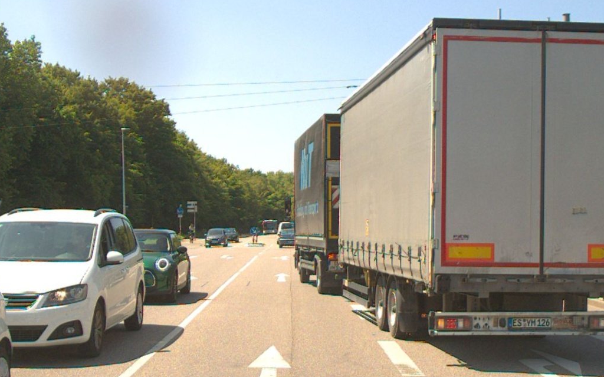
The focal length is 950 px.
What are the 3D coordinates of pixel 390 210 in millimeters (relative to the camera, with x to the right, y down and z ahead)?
(1236, 297, 13285)

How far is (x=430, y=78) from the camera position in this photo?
10782 millimetres

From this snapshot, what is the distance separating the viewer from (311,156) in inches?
885

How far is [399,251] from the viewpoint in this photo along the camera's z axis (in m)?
12.3

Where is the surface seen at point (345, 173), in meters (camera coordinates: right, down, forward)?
(0.91, -0.29, 19.58)

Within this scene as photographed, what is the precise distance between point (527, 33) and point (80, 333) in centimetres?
583

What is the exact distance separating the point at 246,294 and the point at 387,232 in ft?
28.3

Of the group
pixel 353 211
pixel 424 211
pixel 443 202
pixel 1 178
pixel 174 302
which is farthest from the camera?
pixel 1 178

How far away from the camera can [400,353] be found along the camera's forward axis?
11760 millimetres

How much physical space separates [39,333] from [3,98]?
225ft

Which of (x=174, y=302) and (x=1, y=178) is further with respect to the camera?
(x=1, y=178)

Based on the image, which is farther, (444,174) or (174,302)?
(174,302)

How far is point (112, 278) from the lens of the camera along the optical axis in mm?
11875

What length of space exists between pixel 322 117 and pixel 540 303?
28.1ft

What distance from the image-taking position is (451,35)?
33.8 feet

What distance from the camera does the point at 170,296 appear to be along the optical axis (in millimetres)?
19053

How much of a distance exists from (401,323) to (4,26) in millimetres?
68599

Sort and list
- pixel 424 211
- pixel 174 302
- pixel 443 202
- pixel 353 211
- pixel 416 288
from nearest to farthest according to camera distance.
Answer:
pixel 443 202 < pixel 424 211 < pixel 416 288 < pixel 353 211 < pixel 174 302

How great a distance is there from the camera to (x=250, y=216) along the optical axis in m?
77.9

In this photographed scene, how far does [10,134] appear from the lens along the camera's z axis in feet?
252

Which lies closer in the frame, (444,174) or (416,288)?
(444,174)

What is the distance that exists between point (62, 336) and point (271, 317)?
606 centimetres

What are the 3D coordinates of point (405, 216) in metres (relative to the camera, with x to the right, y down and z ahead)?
(1.33, 0.35, 12.19)
